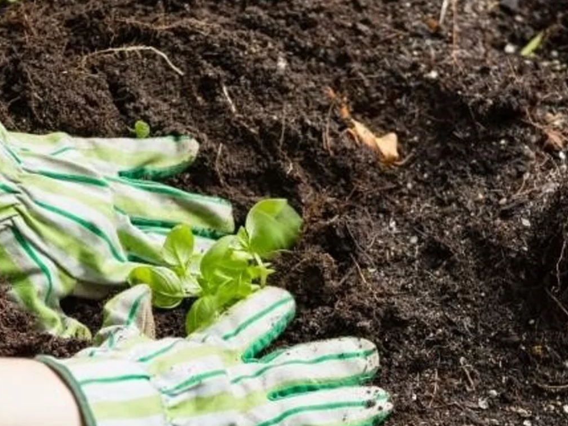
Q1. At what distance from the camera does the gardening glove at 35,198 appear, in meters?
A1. About 1.139 m.

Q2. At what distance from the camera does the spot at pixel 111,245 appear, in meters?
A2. About 1.159 m.

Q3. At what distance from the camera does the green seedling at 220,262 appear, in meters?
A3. About 1.157 m.

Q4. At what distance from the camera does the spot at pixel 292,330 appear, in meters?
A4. About 1.169 m.

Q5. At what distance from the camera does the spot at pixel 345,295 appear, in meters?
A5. About 1.174 m.

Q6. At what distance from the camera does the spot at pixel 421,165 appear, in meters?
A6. About 1.249 m.

